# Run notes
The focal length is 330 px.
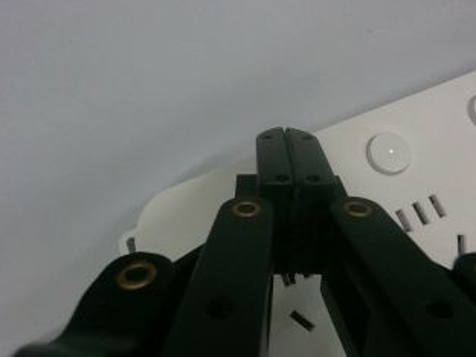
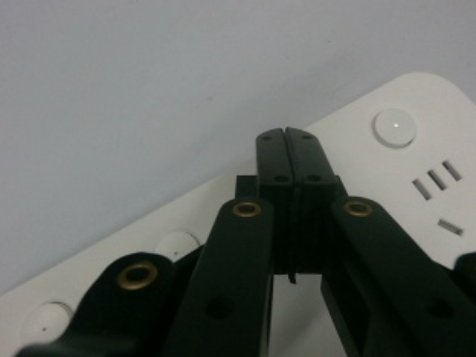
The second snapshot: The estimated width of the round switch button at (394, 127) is 1.5 cm.
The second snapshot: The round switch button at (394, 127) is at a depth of 11.6 cm.
